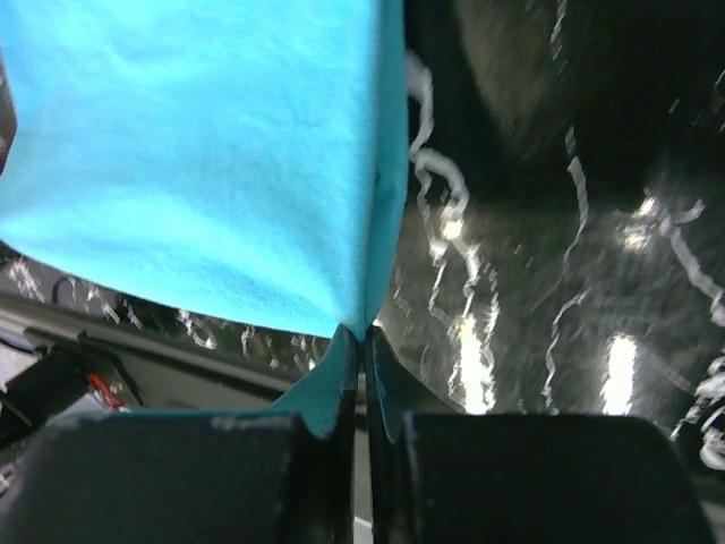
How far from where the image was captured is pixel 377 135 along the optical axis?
15.6 centimetres

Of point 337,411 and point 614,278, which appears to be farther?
point 614,278

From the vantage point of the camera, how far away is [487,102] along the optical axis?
5.67 inches

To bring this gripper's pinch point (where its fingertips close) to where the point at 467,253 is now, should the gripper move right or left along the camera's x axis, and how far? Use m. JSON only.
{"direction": "right", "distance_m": 0.042}

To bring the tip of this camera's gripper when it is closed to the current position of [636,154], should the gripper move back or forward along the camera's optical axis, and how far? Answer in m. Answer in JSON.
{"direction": "back", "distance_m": 0.018}

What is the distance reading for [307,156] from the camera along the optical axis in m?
0.17

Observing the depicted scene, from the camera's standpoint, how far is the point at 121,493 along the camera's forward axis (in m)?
0.03

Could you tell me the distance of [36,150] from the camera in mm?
234

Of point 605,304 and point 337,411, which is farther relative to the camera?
point 605,304

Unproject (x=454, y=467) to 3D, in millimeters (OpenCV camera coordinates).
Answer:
(6, 14, 32)

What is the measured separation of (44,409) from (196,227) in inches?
15.82

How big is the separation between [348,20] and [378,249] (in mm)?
78

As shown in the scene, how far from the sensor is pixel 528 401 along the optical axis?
8.19 inches

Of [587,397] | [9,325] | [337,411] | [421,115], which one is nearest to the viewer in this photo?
[337,411]

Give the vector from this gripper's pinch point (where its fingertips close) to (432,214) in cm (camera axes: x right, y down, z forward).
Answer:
(2.8, -4.4, 2.8)

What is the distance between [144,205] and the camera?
205 mm

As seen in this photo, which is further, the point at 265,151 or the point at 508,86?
the point at 265,151

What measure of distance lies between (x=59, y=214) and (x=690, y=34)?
0.879ft

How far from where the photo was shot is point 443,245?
0.18 m

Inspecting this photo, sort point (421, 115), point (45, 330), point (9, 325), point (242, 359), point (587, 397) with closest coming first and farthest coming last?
point (421, 115)
point (587, 397)
point (242, 359)
point (45, 330)
point (9, 325)

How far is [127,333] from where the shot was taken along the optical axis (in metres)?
0.41

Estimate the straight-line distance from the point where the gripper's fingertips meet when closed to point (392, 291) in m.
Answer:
0.07

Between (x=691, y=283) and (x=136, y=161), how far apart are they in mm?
230

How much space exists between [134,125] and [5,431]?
1.247 ft

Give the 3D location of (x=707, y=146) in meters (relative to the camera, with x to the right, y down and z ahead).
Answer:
(0.095, -0.036, 0.122)

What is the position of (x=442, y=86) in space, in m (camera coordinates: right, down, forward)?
(0.025, -0.064, 0.148)

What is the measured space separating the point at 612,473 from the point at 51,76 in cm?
28.4
